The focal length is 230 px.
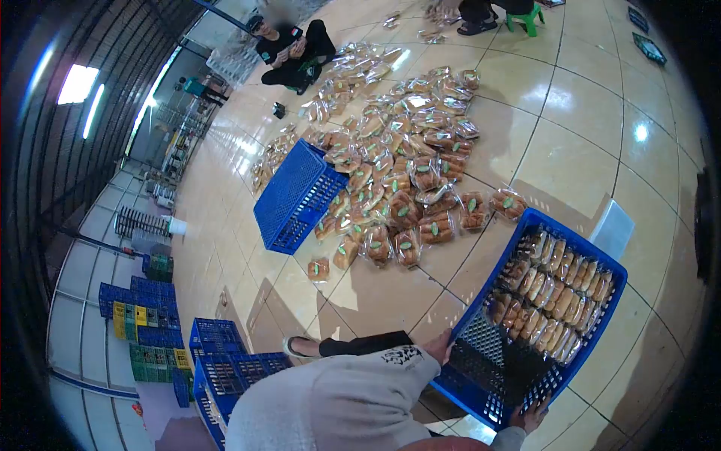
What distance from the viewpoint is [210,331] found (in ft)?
4.843

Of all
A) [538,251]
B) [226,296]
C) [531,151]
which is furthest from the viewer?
[226,296]

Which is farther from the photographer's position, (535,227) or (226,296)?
(226,296)

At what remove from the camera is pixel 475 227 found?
74.4cm

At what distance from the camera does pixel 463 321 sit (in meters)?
0.557

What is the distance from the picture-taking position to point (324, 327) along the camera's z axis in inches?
41.69

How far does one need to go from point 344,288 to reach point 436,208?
0.539 meters

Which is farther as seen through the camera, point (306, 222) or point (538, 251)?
point (306, 222)

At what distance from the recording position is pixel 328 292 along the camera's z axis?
3.590 ft

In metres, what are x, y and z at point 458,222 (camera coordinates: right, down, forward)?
(0.354, -0.017, 0.781)

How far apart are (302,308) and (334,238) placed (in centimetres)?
43.7

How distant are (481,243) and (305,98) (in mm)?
1926

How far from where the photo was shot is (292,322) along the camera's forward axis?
120.5cm

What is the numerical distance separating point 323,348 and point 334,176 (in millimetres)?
793

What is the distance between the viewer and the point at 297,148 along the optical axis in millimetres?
1248

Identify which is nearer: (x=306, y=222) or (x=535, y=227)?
(x=535, y=227)

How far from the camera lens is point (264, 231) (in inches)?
49.24

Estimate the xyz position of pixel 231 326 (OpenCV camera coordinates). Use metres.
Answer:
(-1.077, 0.840, 1.587)

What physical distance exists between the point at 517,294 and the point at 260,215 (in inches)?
53.05

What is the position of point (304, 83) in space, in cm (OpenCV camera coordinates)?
(-54.5, -139.9, 189.0)

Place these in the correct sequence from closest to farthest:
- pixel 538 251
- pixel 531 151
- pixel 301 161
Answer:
pixel 538 251 < pixel 531 151 < pixel 301 161

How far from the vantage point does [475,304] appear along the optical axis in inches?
21.50

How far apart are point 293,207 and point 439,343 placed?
919 millimetres
